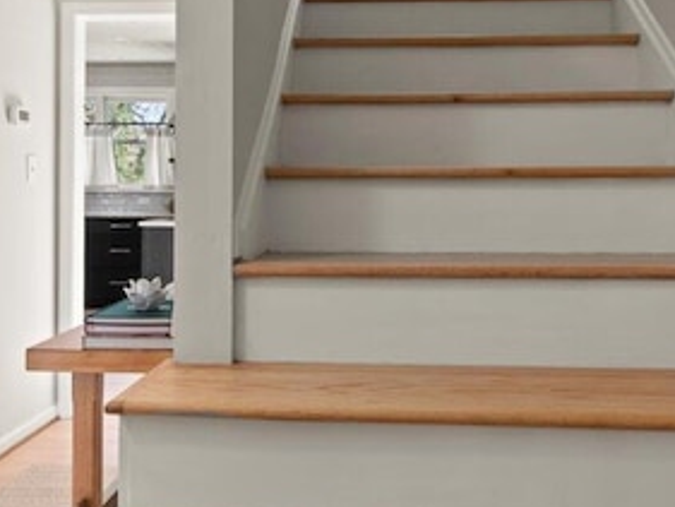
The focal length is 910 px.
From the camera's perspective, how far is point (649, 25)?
232cm

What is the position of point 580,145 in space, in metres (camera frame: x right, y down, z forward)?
(0.59, -0.26, 2.17)

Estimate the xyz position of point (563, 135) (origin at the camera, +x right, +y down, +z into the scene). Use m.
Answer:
(0.54, -0.28, 2.16)

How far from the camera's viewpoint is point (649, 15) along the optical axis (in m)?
2.34

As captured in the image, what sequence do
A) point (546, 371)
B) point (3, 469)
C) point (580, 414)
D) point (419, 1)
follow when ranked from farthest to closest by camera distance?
1. point (3, 469)
2. point (419, 1)
3. point (546, 371)
4. point (580, 414)

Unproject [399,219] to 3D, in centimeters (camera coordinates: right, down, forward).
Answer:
(14, -7, 196)

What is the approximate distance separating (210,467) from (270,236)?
2.19 ft

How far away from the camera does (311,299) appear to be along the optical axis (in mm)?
1668

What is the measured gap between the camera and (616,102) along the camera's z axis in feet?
7.08

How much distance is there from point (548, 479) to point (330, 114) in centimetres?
112

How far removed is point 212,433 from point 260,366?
0.25 meters

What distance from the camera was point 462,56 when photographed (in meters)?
2.42

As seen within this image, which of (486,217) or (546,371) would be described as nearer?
(546,371)

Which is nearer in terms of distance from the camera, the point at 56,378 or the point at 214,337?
the point at 214,337

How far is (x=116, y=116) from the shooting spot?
930 cm

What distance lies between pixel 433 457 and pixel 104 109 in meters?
8.48

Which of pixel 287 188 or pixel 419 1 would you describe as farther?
pixel 419 1

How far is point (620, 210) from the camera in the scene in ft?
6.36

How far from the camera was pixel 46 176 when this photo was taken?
457 cm

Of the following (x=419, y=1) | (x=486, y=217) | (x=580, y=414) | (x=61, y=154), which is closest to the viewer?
(x=580, y=414)

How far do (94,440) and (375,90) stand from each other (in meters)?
1.18

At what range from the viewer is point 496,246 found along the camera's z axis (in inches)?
76.8

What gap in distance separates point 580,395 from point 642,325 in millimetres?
259
